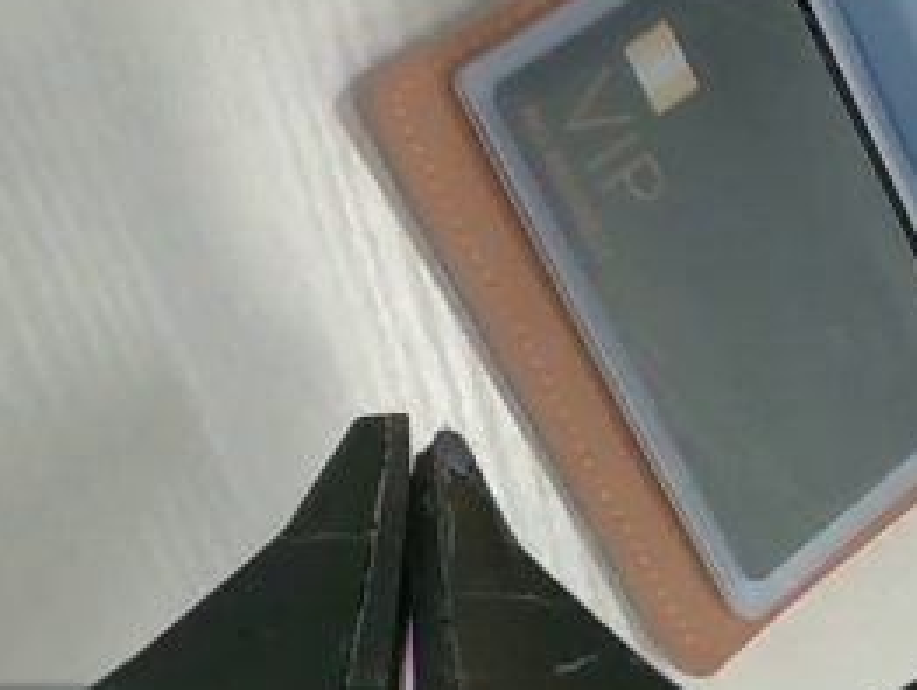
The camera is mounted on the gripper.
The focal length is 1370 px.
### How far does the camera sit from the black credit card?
Approx. 20.3 cm

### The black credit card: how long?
Approx. 8.5 cm

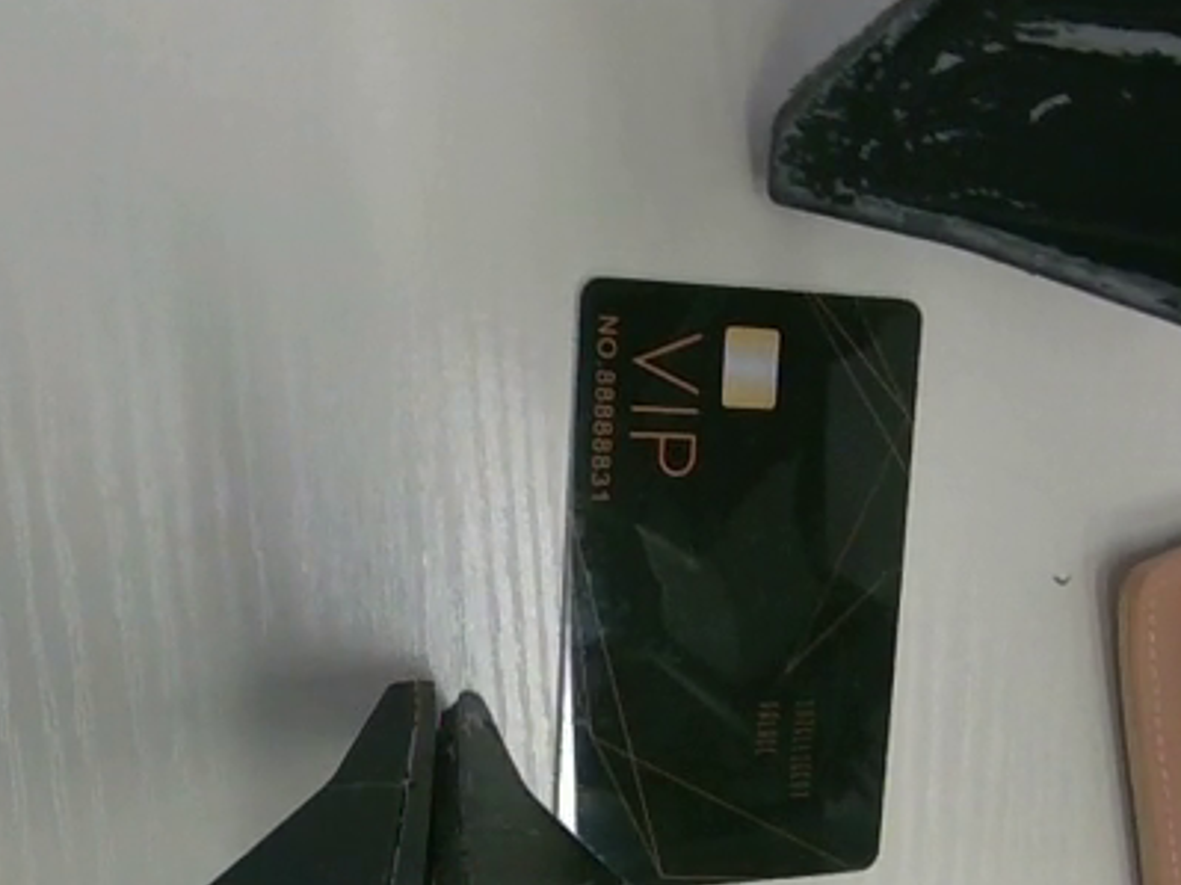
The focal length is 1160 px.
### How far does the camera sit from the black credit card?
Approx. 16.0 cm

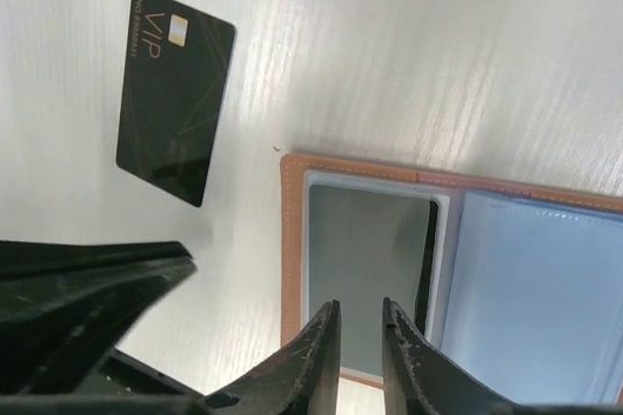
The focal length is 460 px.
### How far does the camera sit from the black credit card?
Approx. 19.8 cm

